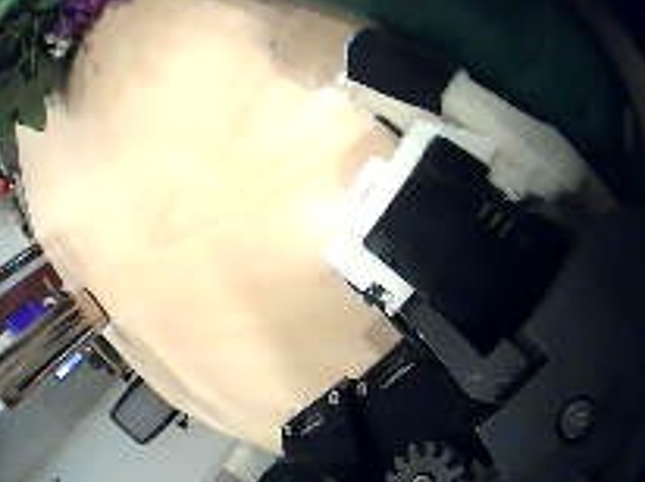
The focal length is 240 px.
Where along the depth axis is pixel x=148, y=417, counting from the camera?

~123.8 cm

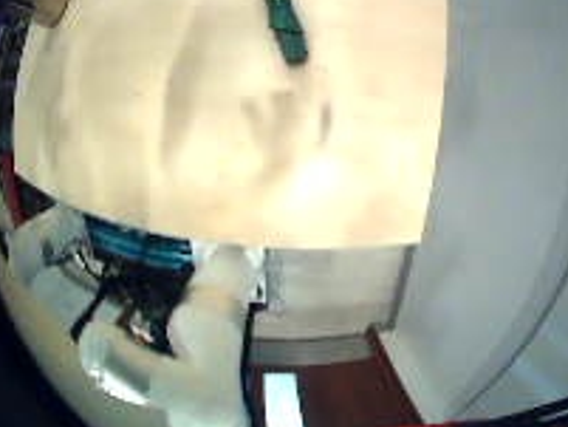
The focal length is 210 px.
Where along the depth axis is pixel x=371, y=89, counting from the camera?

~25.5 cm

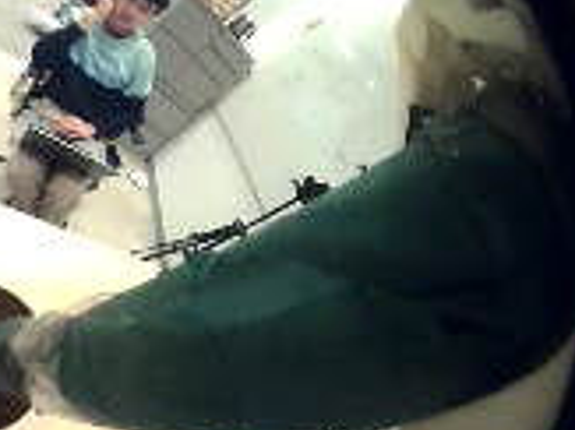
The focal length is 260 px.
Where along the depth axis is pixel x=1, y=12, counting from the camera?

~128.0 cm

